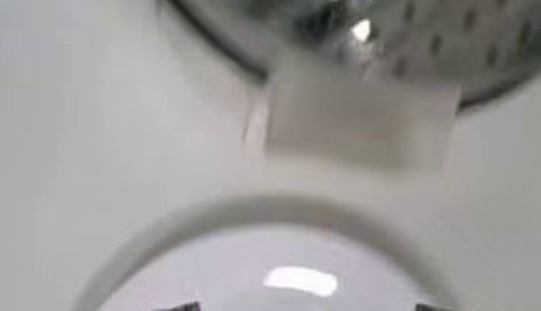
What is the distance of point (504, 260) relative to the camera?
1.465ft

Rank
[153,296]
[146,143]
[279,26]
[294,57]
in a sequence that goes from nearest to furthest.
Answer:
[294,57] → [279,26] → [153,296] → [146,143]

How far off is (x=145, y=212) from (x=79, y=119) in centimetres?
8.6

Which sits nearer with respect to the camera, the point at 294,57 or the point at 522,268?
the point at 294,57

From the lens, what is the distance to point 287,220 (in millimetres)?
433

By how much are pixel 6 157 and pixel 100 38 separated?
4.49 inches

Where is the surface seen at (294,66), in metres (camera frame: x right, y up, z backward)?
(0.010, 0.037, -0.239)

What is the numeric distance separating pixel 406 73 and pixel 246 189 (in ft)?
0.571

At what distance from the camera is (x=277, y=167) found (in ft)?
1.440

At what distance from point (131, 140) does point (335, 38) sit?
0.649ft

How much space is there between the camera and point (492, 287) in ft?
1.452

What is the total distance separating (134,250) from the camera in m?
0.420

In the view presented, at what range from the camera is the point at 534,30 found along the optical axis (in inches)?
12.46

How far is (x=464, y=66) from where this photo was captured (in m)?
0.309

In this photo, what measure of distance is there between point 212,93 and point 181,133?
3.9 centimetres

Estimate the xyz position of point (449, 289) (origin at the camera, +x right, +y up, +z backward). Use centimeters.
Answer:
(14.2, -10.7, -43.9)

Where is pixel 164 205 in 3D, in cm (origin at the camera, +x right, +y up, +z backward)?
(-8.0, -3.8, -42.7)

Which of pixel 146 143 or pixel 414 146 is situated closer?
pixel 414 146

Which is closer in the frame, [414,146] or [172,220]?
[414,146]

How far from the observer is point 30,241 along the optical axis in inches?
16.33

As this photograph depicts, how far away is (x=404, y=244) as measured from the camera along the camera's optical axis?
0.440 metres

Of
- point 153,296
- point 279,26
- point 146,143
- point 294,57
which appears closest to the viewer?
point 294,57

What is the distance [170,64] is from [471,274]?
290mm
